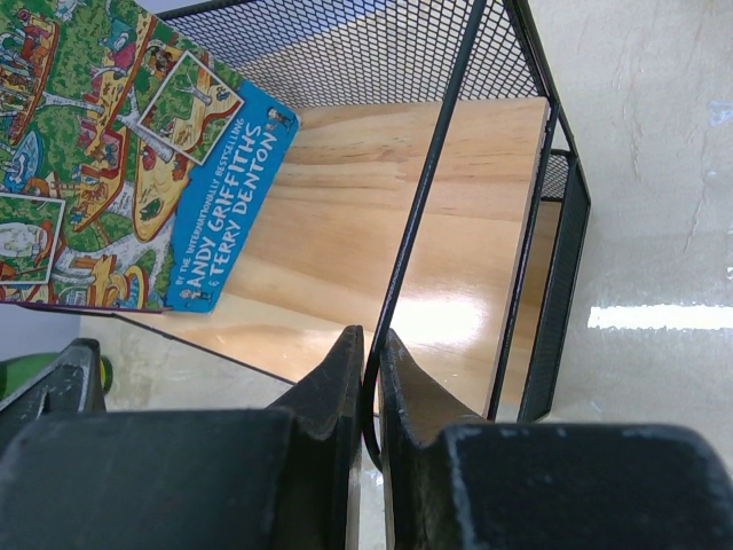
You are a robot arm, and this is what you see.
Question: The point at (244, 374): how much farther than the point at (414, 109)?
Answer: By about 26.0 cm.

Question: The point at (174, 246): how much farther than the point at (71, 55)?
Answer: By about 6.9 cm.

Question: The point at (577, 277): how much farther than the point at (212, 346)?
Answer: By about 6.6 cm.

Question: Give me the direct distance from the point at (414, 109) to the point at (174, 246).
Answer: Around 13.6 cm, point to point.

Question: How far does the point at (139, 233) sit from the point at (71, 55)?
Answer: Roughly 7.6 cm in a straight line.

Question: How far does the camera sit from the point at (139, 233)?
Answer: It's about 20.5 cm away.

Question: How distant is the point at (212, 346) from the point at (577, 277)?
Answer: Just about 25.7 cm.

